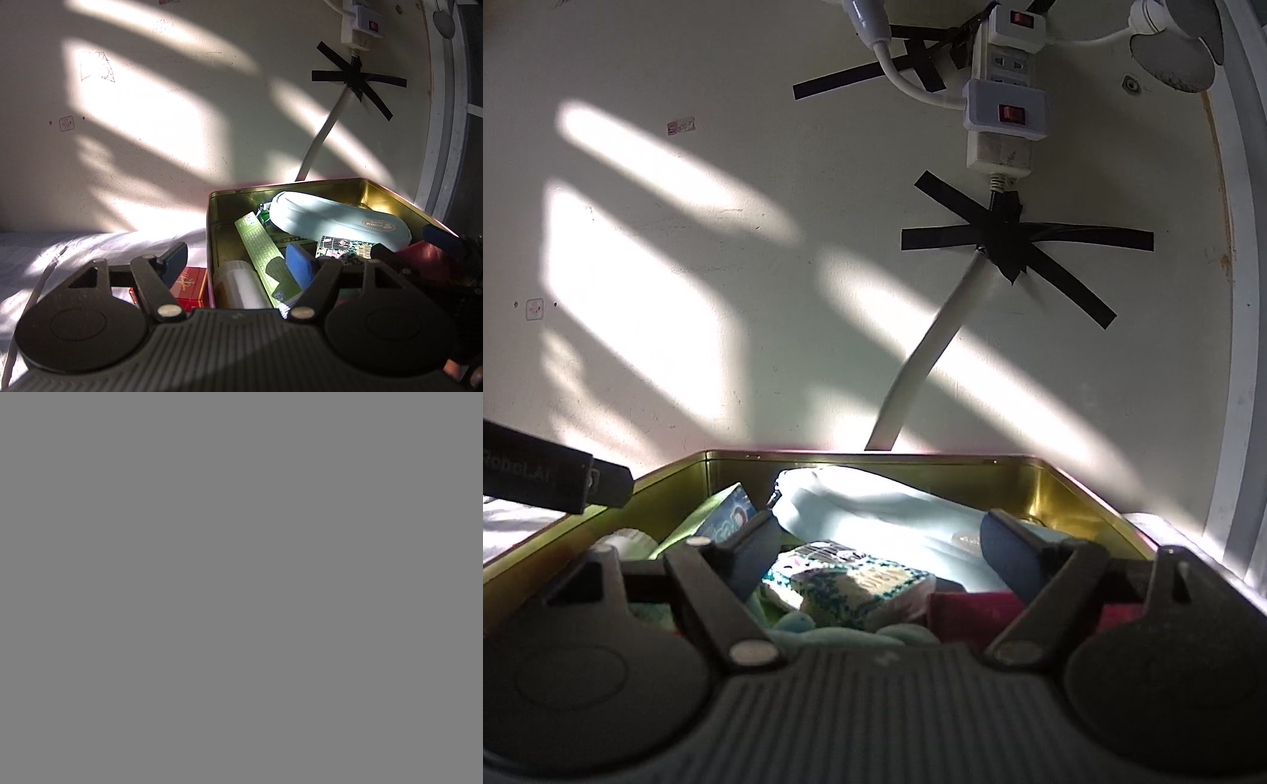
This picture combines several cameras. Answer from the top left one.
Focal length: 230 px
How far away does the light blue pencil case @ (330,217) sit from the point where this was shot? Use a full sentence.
The light blue pencil case @ (330,217) is at a depth of 29.7 cm.
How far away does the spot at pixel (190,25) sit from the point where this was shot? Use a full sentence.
The spot at pixel (190,25) is at a depth of 26.6 cm.
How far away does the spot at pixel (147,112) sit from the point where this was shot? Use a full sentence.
The spot at pixel (147,112) is at a depth of 31.6 cm.
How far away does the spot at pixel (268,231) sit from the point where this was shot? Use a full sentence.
The spot at pixel (268,231) is at a depth of 32.7 cm.
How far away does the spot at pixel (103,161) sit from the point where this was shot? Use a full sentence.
The spot at pixel (103,161) is at a depth of 33.8 cm.
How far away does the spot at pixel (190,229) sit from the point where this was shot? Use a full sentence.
The spot at pixel (190,229) is at a depth of 39.7 cm.
